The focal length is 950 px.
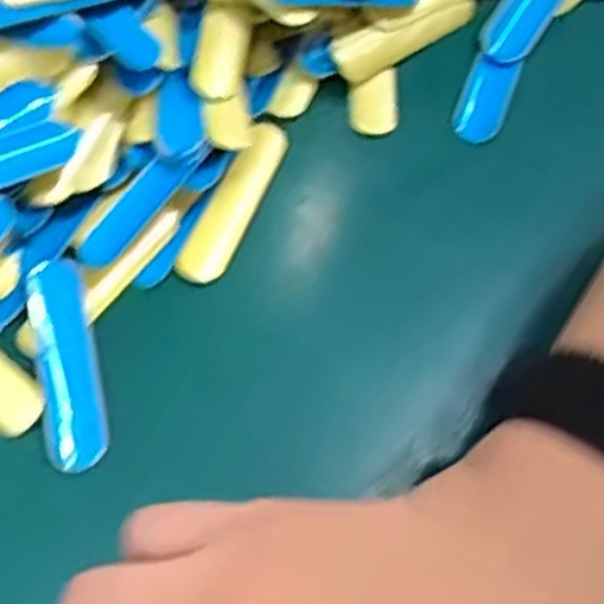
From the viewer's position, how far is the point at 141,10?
0.291m

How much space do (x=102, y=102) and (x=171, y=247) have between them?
49mm

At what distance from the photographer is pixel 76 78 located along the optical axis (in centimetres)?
28.1

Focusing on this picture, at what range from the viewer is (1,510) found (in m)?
0.254

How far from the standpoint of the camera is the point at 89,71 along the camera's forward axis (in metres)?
0.280

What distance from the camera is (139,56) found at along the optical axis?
0.917 ft

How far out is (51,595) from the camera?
0.252 metres

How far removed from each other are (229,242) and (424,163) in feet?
0.280

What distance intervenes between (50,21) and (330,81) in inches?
3.91

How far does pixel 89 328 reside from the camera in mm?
274

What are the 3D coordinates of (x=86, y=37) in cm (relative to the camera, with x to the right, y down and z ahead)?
(-6.3, -7.7, 27.6)

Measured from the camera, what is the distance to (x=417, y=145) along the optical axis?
33.7 cm

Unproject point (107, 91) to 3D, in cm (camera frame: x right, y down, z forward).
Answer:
(-6.0, -6.4, 28.9)

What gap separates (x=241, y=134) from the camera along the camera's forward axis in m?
0.297

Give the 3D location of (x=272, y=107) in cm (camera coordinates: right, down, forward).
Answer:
(-1.1, -6.5, 32.2)
